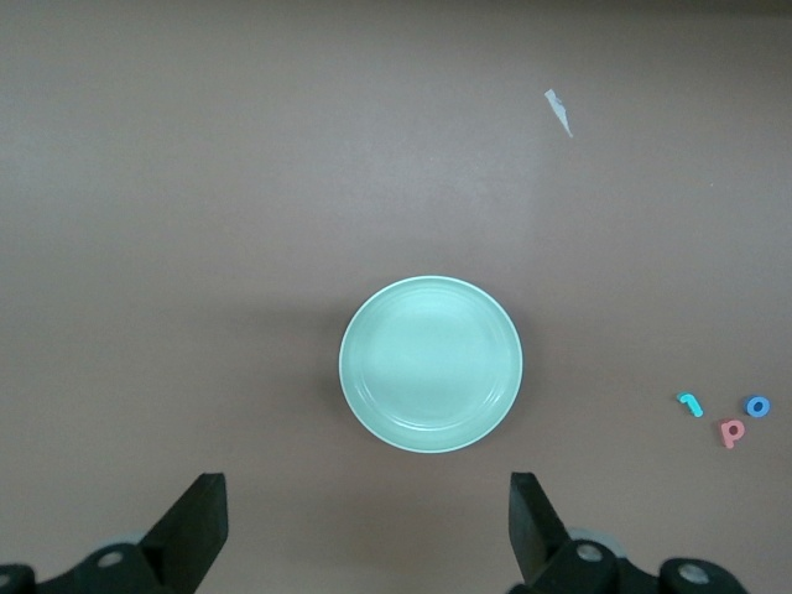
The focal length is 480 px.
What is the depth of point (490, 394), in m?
0.535
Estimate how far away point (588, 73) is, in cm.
49.6
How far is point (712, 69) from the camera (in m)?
0.494
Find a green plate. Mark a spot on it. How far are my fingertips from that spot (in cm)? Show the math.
Where the fingertips would meet: at (369, 483), depth ≈ 16.4 cm
Green plate: at (430, 359), depth ≈ 53.6 cm
Forward = object depth − fingertip depth = 53.6 − 16.4 = 37.2 cm
Right of the fingertips ≈ 4.4 cm
Down from the fingertips ≈ 0.1 cm
Distance = √(forward² + right² + down²) = √(37.2² + 4.4² + 0.1²) = 37.5 cm
